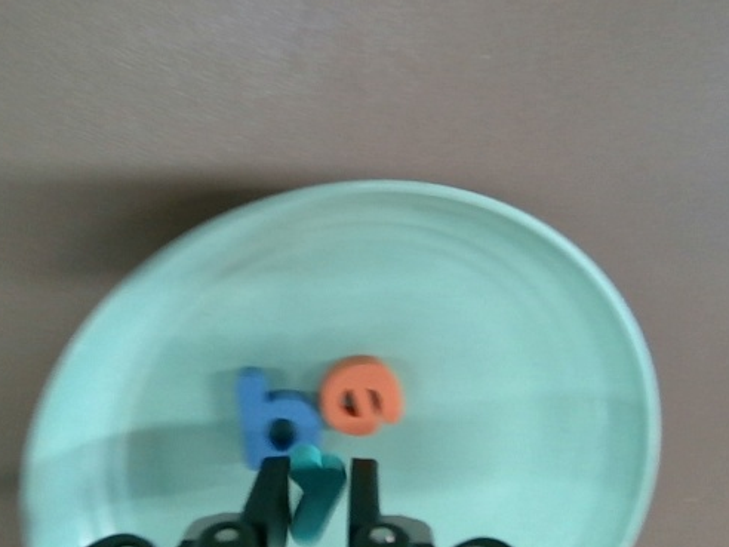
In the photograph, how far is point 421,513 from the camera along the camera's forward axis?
8.00 inches

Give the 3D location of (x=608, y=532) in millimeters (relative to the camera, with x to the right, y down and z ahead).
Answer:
(88, 93, 202)

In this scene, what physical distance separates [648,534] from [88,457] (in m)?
0.22

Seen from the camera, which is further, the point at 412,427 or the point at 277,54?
the point at 412,427

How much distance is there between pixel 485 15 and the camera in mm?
175

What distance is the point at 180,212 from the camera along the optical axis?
0.565 ft

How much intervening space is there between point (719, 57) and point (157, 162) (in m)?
0.18

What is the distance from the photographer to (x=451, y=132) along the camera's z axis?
0.594 ft

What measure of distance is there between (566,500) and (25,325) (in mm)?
192

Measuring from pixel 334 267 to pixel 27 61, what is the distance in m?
0.10

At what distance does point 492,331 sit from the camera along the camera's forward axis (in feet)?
0.62

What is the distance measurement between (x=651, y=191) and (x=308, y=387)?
0.13m

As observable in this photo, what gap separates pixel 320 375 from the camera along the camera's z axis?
184 millimetres

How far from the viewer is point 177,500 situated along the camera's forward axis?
18.4cm

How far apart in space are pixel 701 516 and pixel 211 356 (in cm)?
21.1

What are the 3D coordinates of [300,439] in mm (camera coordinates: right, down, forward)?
(-20, 52, 178)

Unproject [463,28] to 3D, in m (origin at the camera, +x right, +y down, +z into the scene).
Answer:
(0.030, -0.074, 0.174)

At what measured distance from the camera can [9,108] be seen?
15.8 centimetres

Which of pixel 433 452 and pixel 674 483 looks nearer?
pixel 433 452

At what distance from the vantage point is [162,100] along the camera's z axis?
0.16 metres

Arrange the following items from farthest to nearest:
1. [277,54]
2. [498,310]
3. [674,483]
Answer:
[674,483] > [498,310] > [277,54]

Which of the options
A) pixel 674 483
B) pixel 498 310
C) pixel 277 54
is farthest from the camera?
pixel 674 483

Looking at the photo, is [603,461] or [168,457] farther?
[603,461]
